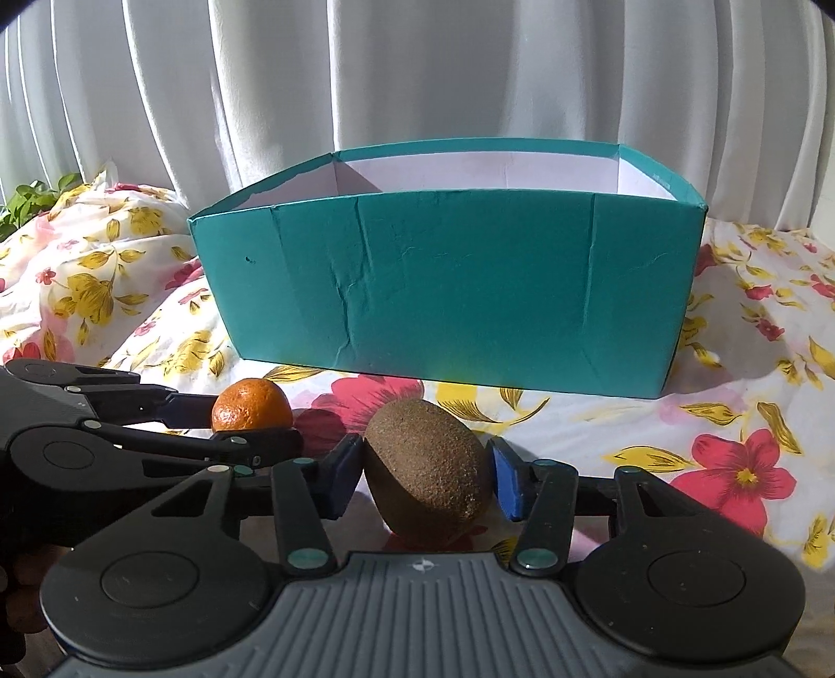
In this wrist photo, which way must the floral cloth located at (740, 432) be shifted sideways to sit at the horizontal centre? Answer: left
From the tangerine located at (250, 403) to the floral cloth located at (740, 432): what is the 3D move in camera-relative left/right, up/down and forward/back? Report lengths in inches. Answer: right: 10.0 / down: 0.7 / back: 0.7
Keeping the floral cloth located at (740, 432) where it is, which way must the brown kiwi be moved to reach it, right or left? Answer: right
